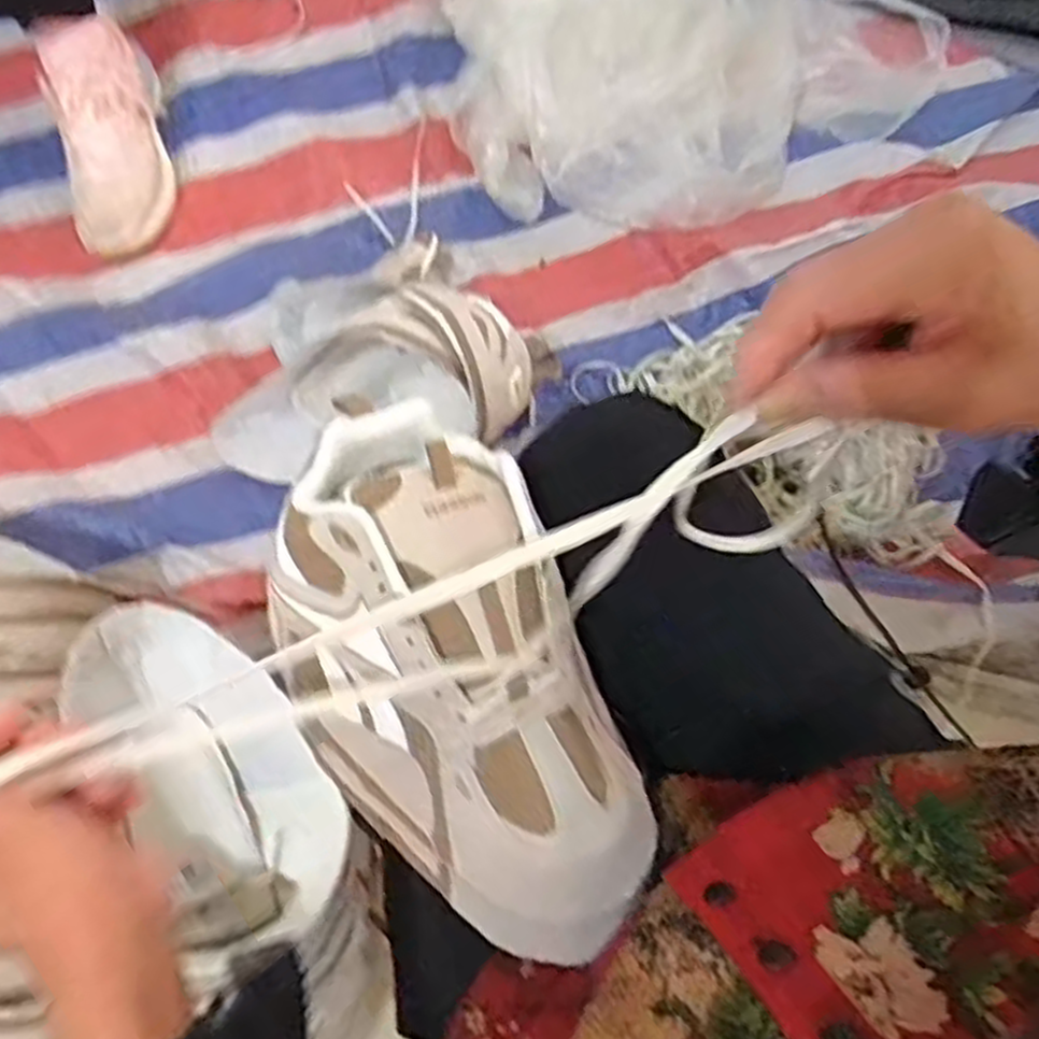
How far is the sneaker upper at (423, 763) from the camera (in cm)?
42.5
